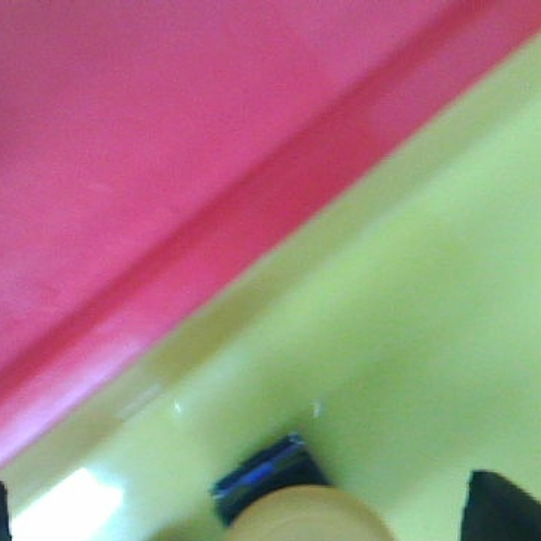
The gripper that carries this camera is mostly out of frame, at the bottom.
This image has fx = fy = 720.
- In the end effector frame, what up/down move lines me up with the red tray near (103, 157), in inches?
- up: 1.7 inches
